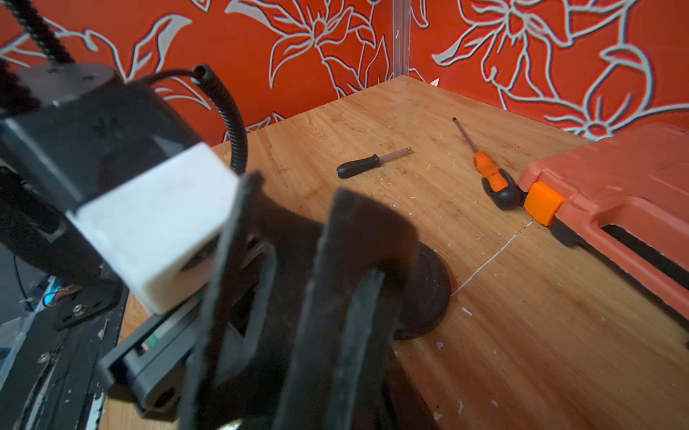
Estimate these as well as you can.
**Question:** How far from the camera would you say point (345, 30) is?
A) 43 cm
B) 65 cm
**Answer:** B)

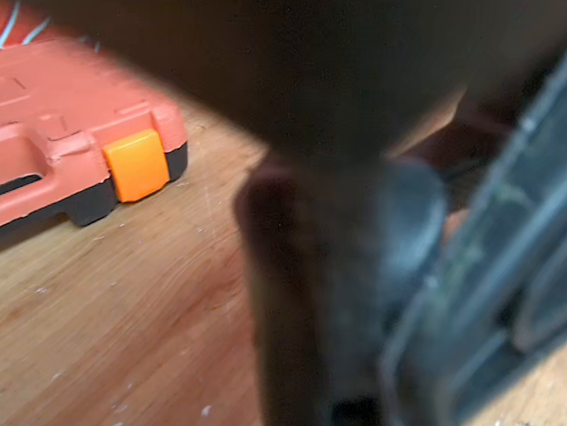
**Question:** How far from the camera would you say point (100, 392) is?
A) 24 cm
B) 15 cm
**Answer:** A)

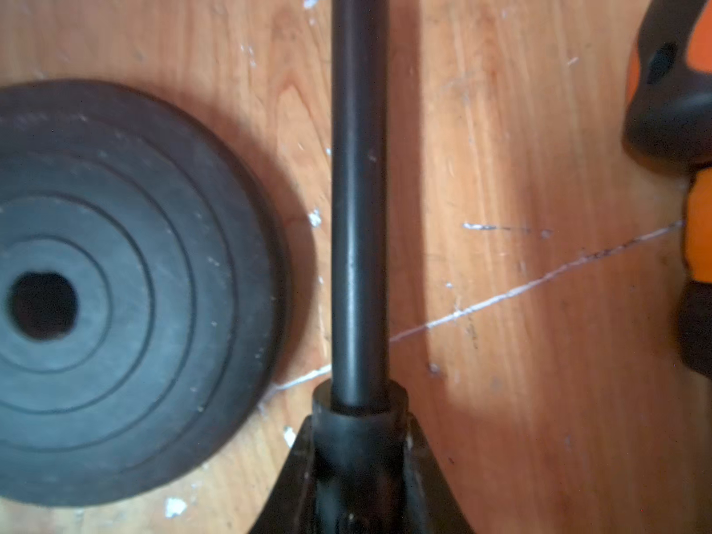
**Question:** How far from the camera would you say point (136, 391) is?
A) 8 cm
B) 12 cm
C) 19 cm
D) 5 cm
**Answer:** A)

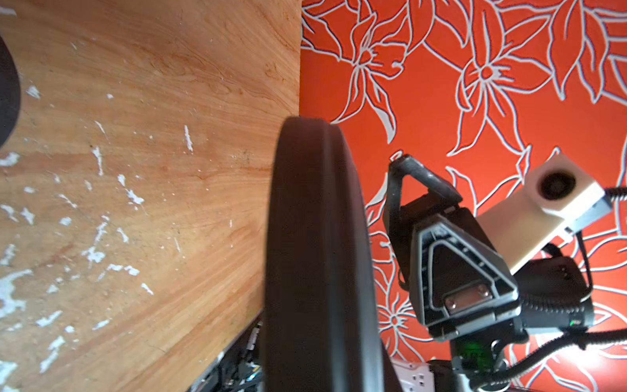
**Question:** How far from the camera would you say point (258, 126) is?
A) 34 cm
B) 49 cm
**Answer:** B)

